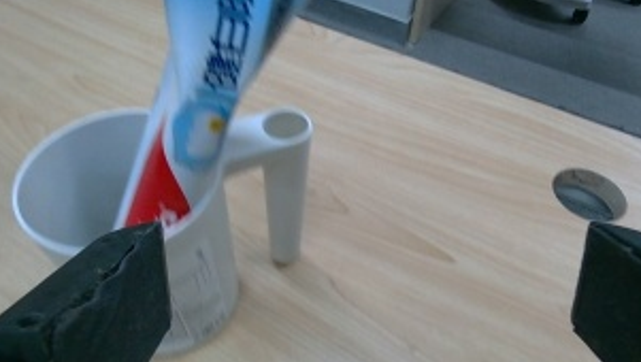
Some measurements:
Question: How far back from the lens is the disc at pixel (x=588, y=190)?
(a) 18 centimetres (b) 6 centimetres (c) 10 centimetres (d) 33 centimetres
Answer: (d)

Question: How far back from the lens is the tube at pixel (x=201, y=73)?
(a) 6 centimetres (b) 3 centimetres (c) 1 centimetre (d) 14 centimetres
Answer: (d)

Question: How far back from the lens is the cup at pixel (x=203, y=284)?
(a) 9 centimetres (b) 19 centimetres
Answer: (b)

